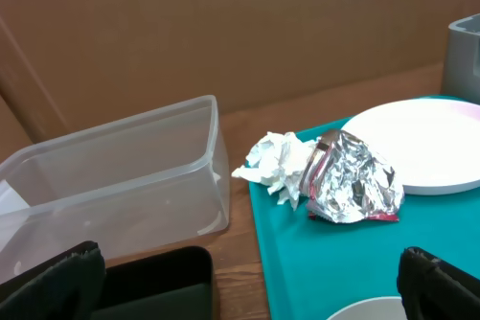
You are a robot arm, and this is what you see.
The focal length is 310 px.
<question>To hide the part of the white plate near (433, 143), which half of the photo should you cover, the right or left?</question>
<answer>right</answer>
<question>Would the foil wrapper near (352, 182) survive a crop that discards everything to the left of the gripper?</question>
<answer>yes</answer>
